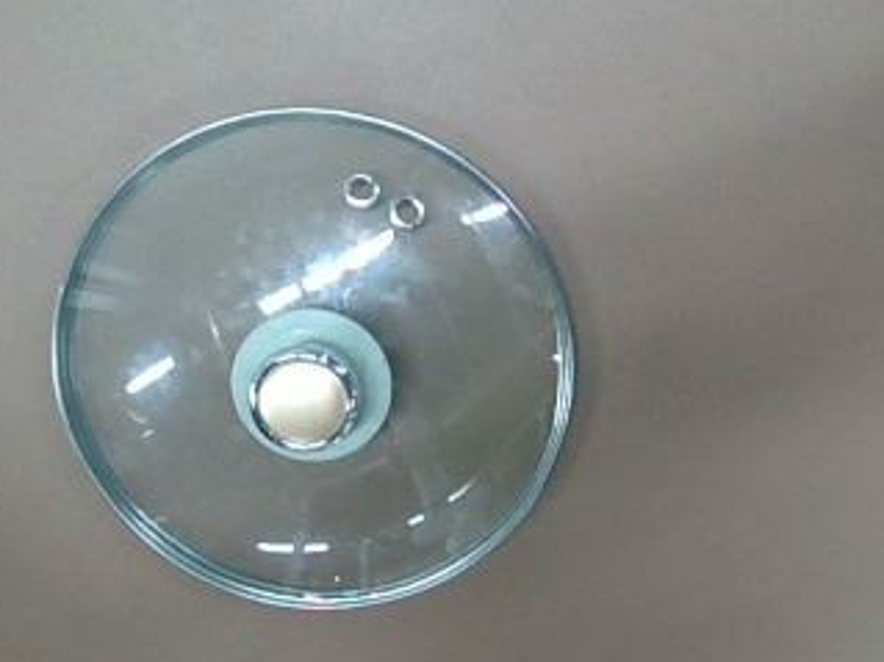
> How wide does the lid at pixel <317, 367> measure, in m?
approx. 0.236 metres
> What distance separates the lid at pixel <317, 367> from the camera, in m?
approx. 0.441 metres
